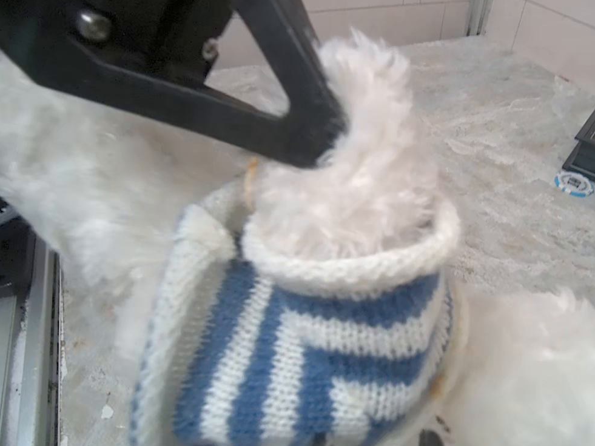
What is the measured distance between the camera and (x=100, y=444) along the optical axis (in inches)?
10.21

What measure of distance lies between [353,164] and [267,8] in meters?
0.038

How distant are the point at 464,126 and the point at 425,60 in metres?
0.205

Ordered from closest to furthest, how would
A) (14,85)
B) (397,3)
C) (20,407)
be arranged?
(14,85) → (20,407) → (397,3)

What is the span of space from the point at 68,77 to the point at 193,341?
0.067m

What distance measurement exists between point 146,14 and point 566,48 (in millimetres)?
747

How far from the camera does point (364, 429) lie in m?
0.092

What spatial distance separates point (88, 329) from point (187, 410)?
0.819 ft

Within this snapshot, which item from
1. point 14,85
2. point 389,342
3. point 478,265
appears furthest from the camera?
point 478,265

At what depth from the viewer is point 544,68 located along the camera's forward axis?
0.635 meters

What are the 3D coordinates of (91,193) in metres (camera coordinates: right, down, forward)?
(-0.059, -0.008, 0.134)

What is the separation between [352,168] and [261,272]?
0.033 metres

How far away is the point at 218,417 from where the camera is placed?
9.9 centimetres

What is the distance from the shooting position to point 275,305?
10.3 centimetres

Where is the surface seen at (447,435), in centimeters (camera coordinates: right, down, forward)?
(4.3, 5.7, 11.1)

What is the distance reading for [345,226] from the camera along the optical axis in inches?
3.69

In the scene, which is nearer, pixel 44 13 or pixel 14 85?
pixel 44 13

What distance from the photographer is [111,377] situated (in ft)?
0.949

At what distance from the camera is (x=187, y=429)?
0.099m

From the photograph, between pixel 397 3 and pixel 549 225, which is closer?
pixel 549 225

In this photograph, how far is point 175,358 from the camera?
0.101 metres

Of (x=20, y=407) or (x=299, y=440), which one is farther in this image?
(x=20, y=407)

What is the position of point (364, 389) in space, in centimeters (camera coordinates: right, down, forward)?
(1.6, 3.6, 9.2)
